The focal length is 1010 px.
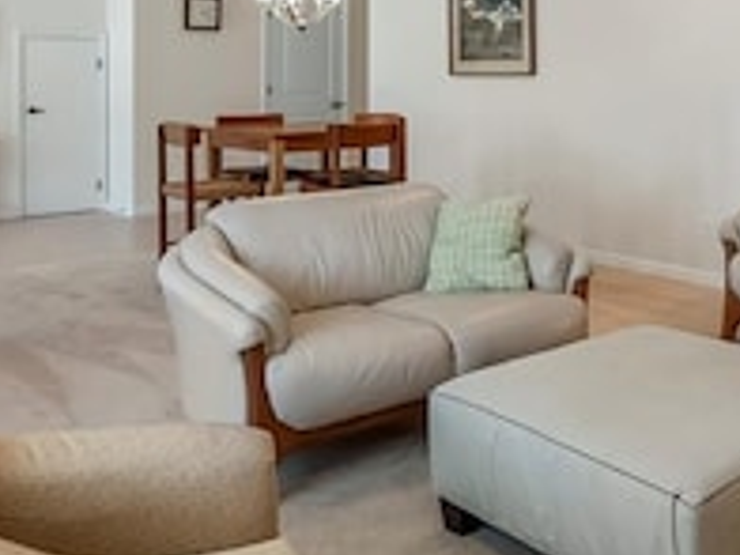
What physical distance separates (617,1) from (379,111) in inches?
107

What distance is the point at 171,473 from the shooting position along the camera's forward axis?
202cm

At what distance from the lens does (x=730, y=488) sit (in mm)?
2199

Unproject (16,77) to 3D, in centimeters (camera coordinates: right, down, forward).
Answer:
(-282, -173, 917)

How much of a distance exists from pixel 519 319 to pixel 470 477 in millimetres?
948

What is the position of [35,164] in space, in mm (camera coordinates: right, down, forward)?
(-2704, -1022, 9370)

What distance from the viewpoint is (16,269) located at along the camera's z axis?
698cm

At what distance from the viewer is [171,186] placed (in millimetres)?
7931

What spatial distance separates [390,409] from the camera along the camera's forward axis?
135 inches

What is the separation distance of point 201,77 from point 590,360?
7.04 m

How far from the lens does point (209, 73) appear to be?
9429mm

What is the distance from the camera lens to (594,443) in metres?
2.44

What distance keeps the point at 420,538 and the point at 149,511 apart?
1.14 metres

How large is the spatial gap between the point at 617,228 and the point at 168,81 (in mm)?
4614

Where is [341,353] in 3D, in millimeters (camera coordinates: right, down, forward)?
(-56, 223, 3330)

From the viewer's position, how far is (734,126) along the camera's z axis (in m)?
5.35

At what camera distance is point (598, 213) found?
638 cm
